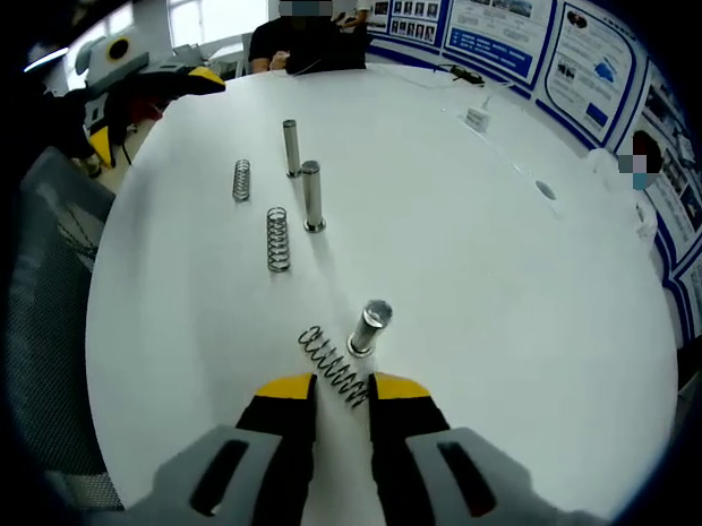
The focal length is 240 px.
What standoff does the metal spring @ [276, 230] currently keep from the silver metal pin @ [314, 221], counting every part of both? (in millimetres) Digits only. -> 14
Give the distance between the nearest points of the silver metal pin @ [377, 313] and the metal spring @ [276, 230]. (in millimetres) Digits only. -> 64
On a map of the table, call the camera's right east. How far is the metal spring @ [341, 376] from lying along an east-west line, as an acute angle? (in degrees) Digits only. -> 51
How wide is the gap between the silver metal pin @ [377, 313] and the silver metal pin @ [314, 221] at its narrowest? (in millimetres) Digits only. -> 83
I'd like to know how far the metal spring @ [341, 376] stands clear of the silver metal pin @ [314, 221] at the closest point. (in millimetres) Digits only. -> 72
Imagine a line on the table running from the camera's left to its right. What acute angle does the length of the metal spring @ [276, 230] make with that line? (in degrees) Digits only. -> 78
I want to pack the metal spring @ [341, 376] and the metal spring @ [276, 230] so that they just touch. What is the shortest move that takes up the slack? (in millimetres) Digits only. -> 44
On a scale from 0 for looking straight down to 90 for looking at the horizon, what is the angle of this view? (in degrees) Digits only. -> 32
